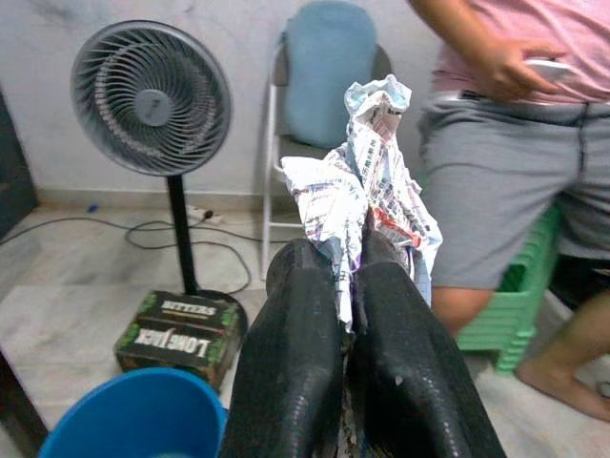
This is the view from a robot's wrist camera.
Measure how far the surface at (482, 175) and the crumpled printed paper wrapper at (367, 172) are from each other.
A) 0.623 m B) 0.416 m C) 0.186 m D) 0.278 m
A
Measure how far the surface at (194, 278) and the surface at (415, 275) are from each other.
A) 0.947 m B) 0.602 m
A
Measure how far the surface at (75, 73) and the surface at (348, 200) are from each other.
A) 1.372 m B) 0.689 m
B
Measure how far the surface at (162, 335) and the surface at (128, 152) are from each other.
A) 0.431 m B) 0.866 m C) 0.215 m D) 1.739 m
A
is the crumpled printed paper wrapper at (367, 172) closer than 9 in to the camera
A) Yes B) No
A
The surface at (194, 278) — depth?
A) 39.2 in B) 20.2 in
A
